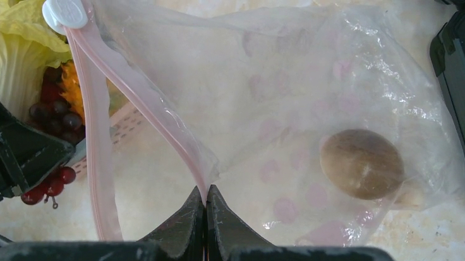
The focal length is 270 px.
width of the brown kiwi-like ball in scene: 89 mm
